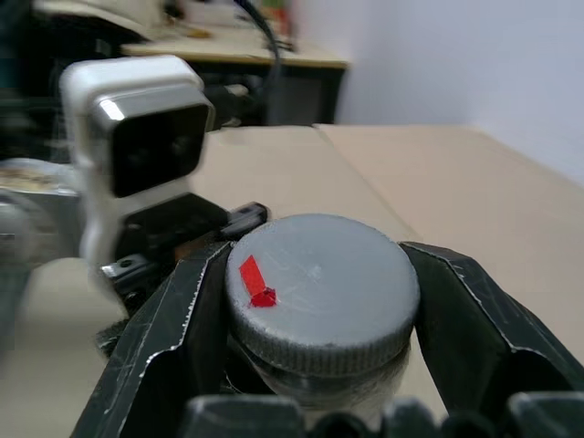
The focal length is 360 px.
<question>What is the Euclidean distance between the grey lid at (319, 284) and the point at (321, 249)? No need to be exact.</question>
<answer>1 cm</answer>
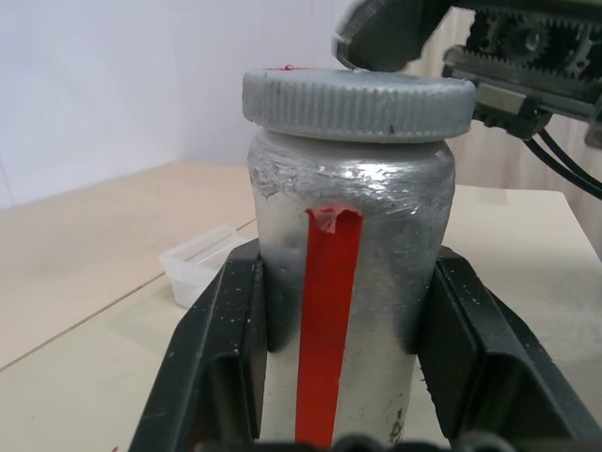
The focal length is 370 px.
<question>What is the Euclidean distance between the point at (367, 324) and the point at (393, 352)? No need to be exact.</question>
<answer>1 cm</answer>
